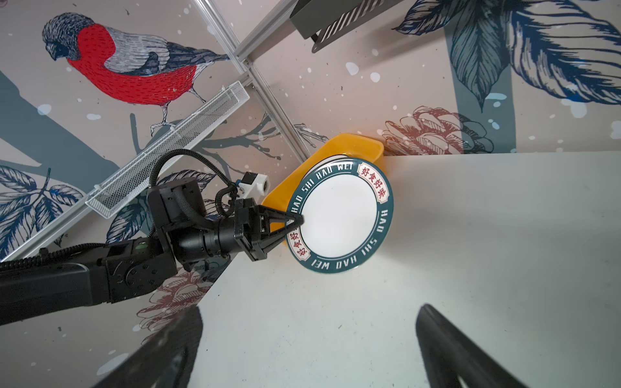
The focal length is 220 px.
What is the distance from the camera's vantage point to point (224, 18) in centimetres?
64.5

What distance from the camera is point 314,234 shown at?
354 mm

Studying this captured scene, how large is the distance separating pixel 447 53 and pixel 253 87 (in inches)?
22.50

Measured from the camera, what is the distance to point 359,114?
60.8 cm

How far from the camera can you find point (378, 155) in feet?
1.690

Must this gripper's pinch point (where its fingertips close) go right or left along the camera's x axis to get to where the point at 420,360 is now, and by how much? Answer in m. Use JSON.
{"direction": "right", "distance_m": 0.146}

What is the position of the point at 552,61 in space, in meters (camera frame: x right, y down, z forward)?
(0.361, -0.179, 0.322)

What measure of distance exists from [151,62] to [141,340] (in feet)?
2.362

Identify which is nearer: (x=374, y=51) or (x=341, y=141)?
(x=374, y=51)

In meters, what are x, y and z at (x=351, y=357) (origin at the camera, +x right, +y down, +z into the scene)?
(0.063, 0.238, 0.332)

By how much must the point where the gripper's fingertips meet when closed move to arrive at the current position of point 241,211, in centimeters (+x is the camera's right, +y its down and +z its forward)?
(-10.2, -2.1, 23.7)

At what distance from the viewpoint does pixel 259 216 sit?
352 millimetres

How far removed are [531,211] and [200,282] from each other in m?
0.820

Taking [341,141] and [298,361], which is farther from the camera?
[341,141]

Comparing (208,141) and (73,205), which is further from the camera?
(208,141)

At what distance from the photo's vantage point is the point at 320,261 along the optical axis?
31.5cm

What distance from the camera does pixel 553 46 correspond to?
1.025 feet

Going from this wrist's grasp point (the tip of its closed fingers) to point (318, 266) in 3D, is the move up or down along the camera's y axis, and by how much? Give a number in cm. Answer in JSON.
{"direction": "down", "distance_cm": 5.0}

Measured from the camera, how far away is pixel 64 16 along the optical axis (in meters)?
0.474

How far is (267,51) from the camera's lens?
0.650 metres

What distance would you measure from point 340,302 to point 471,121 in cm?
42.6

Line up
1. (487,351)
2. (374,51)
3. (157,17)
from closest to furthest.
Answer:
1. (487,351)
2. (374,51)
3. (157,17)

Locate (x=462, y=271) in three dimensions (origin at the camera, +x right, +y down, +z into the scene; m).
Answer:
(0.231, 0.114, 0.328)

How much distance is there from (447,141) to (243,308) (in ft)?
1.973

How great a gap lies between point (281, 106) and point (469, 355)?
81.3 cm

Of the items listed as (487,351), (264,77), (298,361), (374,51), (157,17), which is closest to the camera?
(487,351)

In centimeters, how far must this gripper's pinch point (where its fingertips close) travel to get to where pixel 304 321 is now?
36.7
